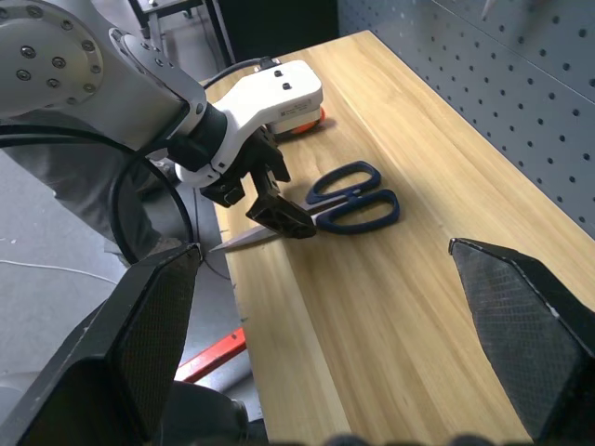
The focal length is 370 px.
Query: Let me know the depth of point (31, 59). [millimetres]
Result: 174 mm
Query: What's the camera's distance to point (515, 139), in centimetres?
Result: 33.0 cm
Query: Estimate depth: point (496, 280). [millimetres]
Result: 81 mm
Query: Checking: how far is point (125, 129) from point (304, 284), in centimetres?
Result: 17.5 cm
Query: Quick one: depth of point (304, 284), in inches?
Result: 11.8 in
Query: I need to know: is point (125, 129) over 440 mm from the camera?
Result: no
